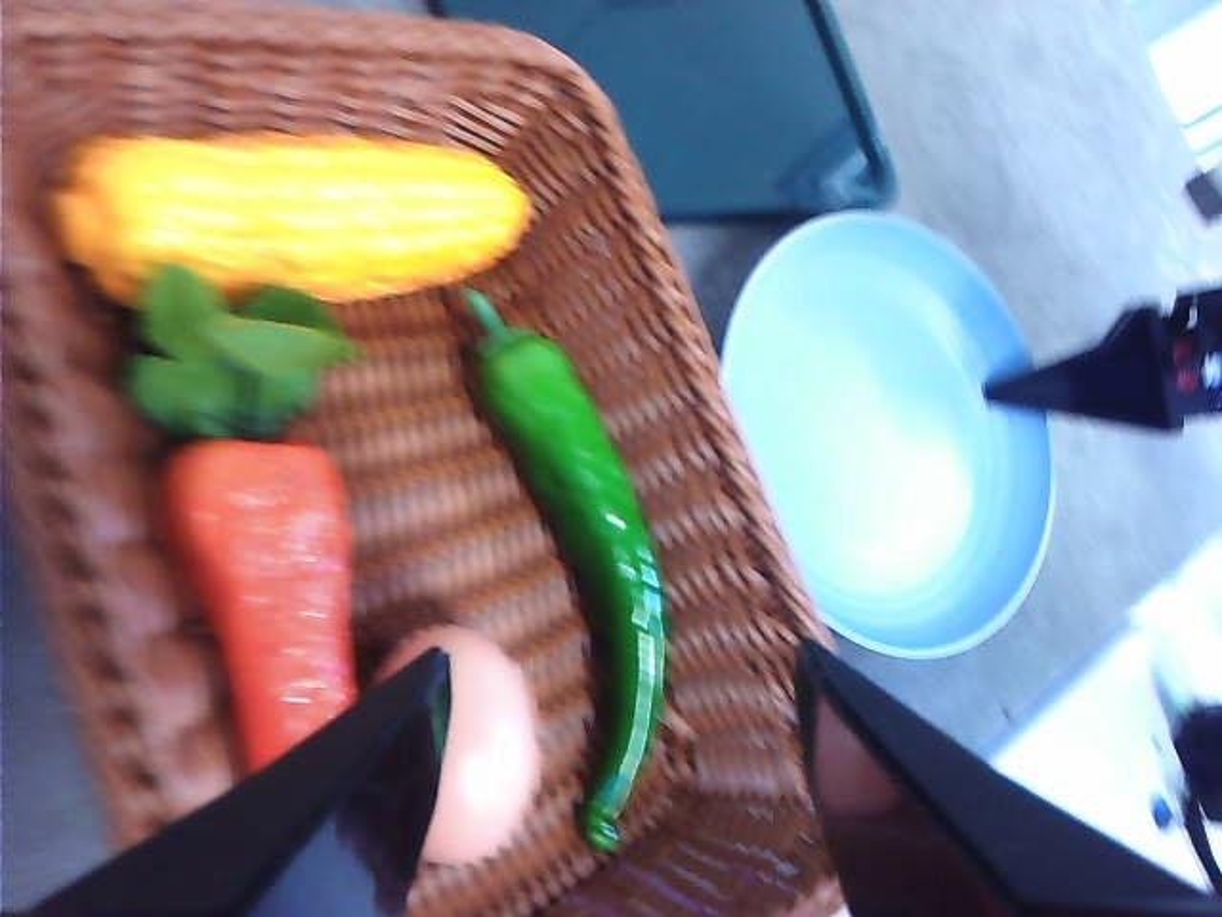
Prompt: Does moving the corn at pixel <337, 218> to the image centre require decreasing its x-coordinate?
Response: No.

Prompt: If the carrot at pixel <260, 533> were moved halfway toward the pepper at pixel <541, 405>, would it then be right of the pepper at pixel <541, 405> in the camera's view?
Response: No.

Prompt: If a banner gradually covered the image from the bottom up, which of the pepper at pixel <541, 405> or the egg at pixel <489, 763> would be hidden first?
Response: The egg.

